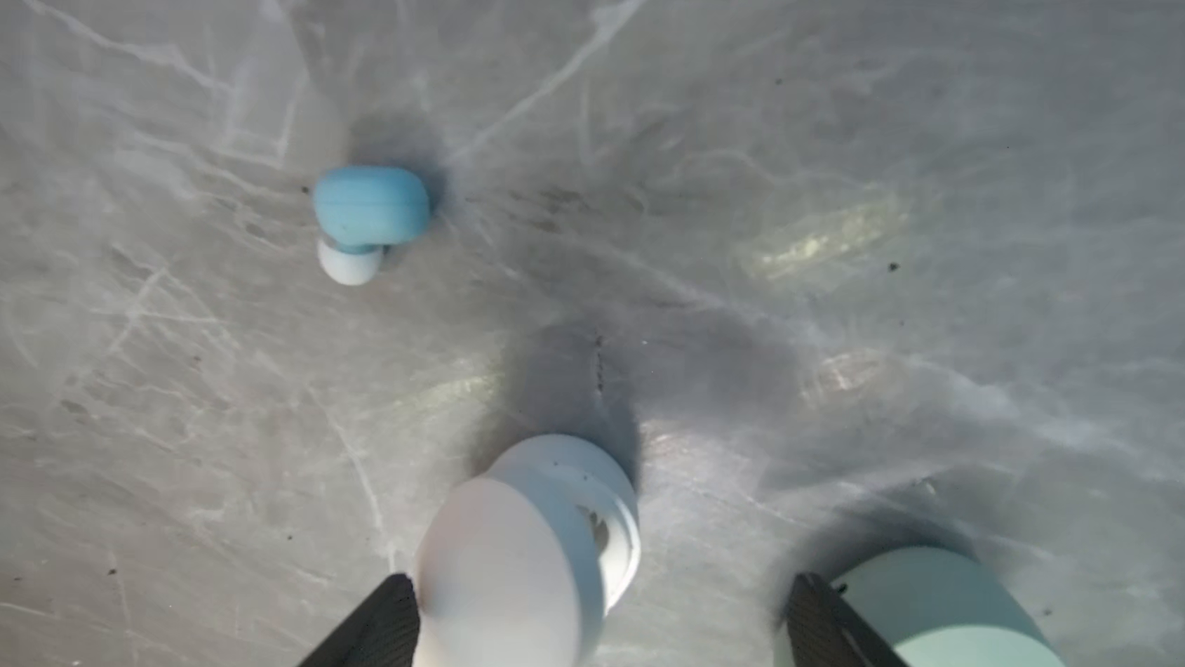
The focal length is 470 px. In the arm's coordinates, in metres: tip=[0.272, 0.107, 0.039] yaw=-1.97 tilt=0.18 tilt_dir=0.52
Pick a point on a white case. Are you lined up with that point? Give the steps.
White case: at (520, 599)
Where the gripper would land: (597, 596)
Error right in the image ≈ -0.014 m
Error up in the image ≈ 0.003 m
Image right, in the arm's axes = (cos(yaw), sin(yaw)) = (cos(-1.97), sin(-1.97)) = (-0.389, -0.921)
Image up, in the arm's axes = (-sin(yaw), cos(yaw)) = (0.921, -0.389)
Move = error right × image right + error up × image up = -0.014 × (-0.389, -0.921) + 0.003 × (0.921, -0.389) = (0.008, 0.012) m
New position = tip + move = (0.272, 0.107) + (0.008, 0.012) = (0.280, 0.119) m
Length of the move = √(0.008² + 0.012²) = 0.014 m
Lined up (within 0.02 m)? 0.014 < 0.02, so yes
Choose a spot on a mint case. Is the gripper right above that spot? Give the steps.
Mint case: at (966, 655)
Where the gripper would land: (597, 596)
Error right in the image ≈ 0.073 m
Error up in the image ≈ -0.008 m
Image right, in the arm's axes = (cos(yaw), sin(yaw)) = (cos(-1.97), sin(-1.97)) = (-0.389, -0.921)
Image up, in the arm's axes = (-sin(yaw), cos(yaw)) = (0.921, -0.389)
Move = error right × image right + error up × image up = 0.073 × (-0.389, -0.921) + (-0.008) × (0.921, -0.389) = (-0.036, -0.064) m
New position = tip + move = (0.272, 0.107) + (-0.036, -0.064) = (0.236, 0.043) m
Length of the move = √((-0.036)² + (-0.064)²) = 0.073 m
Lined up (within 0.02 m)? 0.073 ≥ 0.02, so no
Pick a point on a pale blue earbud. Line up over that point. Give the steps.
Pale blue earbud: at (370, 213)
Where the gripper would land: (597, 596)
Error right in the image ≈ -0.044 m
Error up in the image ≈ 0.068 m
Image right, in the arm's axes = (cos(yaw), sin(yaw)) = (cos(-1.97), sin(-1.97)) = (-0.389, -0.921)
Image up, in the arm's axes = (-sin(yaw), cos(yaw)) = (0.921, -0.389)
Move = error right × image right + error up × image up = -0.044 × (-0.389, -0.921) + 0.068 × (0.921, -0.389) = (0.080, 0.014) m
New position = tip + move = (0.272, 0.107) + (0.080, 0.014) = (0.352, 0.121) m
Length of the move = √(0.080² + 0.014²) = 0.081 m
Lined up before moving (within 0.02 m)? 0.081 ≥ 0.02, so no
